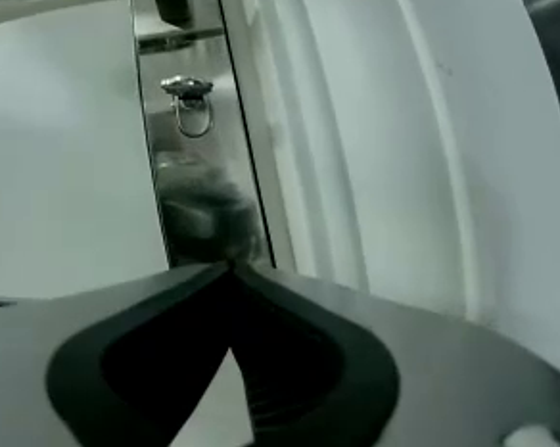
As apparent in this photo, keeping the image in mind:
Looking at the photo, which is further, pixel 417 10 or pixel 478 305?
pixel 478 305

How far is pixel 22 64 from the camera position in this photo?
0.470 feet

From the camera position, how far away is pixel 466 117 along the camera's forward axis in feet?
0.56

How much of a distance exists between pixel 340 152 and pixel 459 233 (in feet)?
0.30

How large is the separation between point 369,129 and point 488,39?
138 mm

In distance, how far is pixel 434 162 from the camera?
6.49 inches

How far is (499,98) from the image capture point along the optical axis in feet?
0.59

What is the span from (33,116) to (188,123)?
120 millimetres

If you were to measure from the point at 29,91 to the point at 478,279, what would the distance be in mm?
336

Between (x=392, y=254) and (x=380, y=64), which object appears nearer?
(x=380, y=64)

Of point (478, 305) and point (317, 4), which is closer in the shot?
point (317, 4)

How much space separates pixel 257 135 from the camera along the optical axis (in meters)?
0.18

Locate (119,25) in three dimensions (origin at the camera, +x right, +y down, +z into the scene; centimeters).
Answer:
(-11.7, -13.6, 15.5)

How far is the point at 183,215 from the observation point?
178 mm

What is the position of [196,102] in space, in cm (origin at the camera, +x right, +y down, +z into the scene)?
(-5.2, -7.4, 16.5)

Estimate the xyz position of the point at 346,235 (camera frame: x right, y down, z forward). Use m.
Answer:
(0.039, 0.008, 0.176)

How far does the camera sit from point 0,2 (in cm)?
8.3

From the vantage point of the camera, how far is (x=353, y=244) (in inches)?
6.98

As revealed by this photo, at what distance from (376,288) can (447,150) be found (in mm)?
93

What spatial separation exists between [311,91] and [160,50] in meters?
0.10

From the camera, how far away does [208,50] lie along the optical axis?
15.9cm
